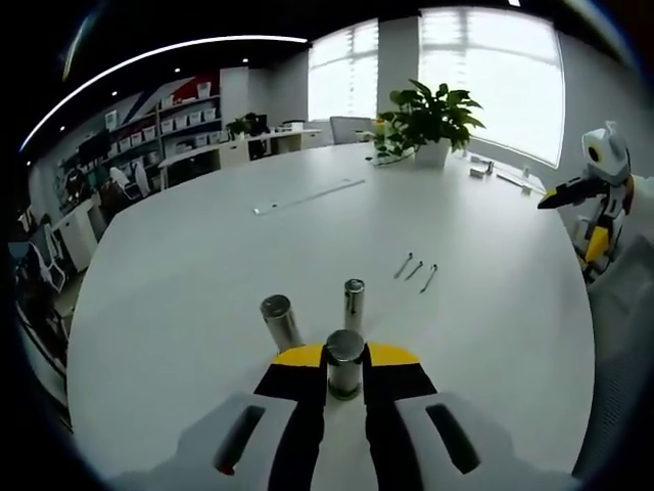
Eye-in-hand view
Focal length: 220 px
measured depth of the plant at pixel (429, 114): 25.3 inches
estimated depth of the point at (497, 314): 7.2 inches
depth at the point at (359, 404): 5.0 inches
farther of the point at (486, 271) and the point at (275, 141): the point at (275, 141)
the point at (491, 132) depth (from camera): 64.6 inches
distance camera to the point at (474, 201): 18.4 inches
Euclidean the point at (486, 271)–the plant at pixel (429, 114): 26.8 inches
